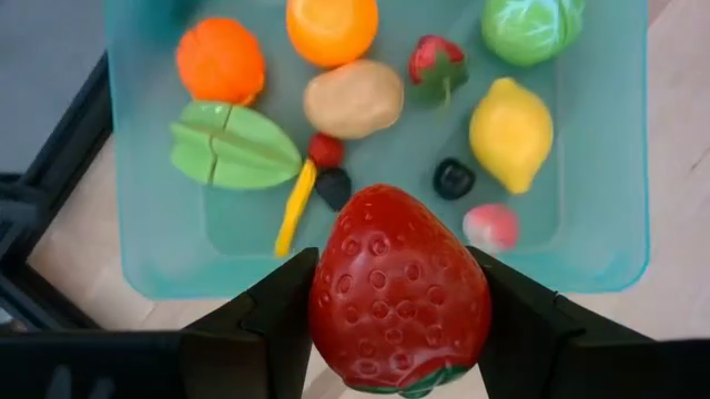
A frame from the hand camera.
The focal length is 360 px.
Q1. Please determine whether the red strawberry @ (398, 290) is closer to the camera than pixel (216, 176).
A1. yep

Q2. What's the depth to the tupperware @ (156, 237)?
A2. 0.208 m

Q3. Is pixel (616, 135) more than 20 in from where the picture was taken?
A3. nope

